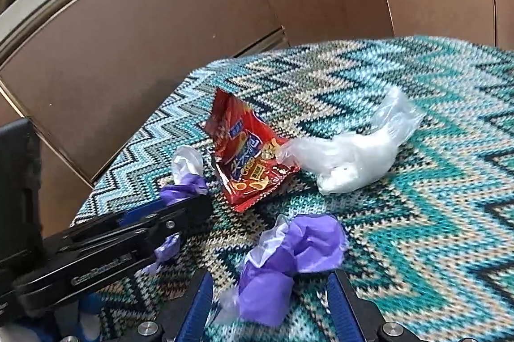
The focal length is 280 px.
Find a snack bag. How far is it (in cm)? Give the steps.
Location: (250, 159)
Endpoints: (230, 93), (265, 196)
Apparent size = √((265 − 230)² + (196 − 93)²) = 109 px
True size ≈ 6.9 cm
Depth = focal length × true size / apparent size = 280 × 6.9 / 109 = 17.7 cm
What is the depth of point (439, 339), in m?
0.10
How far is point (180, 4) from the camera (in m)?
0.42
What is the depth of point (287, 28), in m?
0.61
